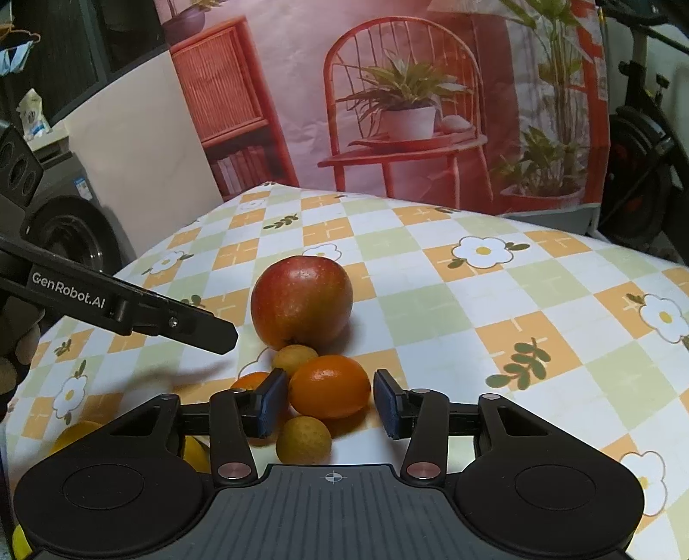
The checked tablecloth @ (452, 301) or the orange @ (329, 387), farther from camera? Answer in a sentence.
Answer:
It's the checked tablecloth.
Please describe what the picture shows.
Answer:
The picture shows a black robotic gripper near several pieces of fruit on a patterned cloth, with a printed backdrop of a chair and plants behind them.
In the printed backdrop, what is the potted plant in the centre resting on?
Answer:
A red chair
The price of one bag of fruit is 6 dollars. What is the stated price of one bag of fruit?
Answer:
6 dollars
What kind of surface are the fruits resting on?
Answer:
The fruits are resting on a surface covered with a checked, flower-patterned cloth.
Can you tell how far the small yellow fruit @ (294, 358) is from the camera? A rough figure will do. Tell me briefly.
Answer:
About 18 cm.
